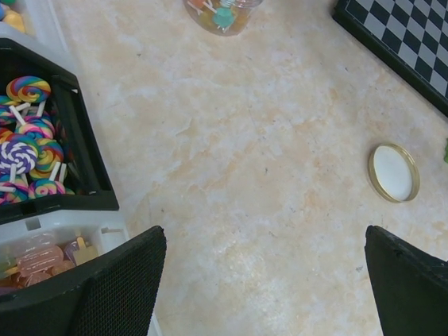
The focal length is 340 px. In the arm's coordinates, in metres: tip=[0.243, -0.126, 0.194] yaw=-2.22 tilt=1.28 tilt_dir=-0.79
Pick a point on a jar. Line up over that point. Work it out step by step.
Jar: at (221, 16)
Spot straight below the gripper: (178, 280)
Error right in the picture ≈ 0.013 m
Error up in the picture ≈ 0.286 m
Picture right, in the arm's axes = (cos(yaw), sin(yaw)) = (cos(-2.22), sin(-2.22)) = (-0.605, -0.797)
Picture up, in the arm's axes = (-sin(yaw), cos(yaw)) = (0.797, -0.605)
Move = error right · picture right + error up · picture up = 0.013 · (-0.605, -0.797) + 0.286 · (0.797, -0.605) = (0.220, -0.183) m
Goal = tip + move = (0.243, -0.126) + (0.220, -0.183) = (0.463, -0.309) m
Length of the move = √(0.220² + (-0.183)²) = 0.286 m
Lined up already (within 0.02 m)? 0.286 ≥ 0.02, so no
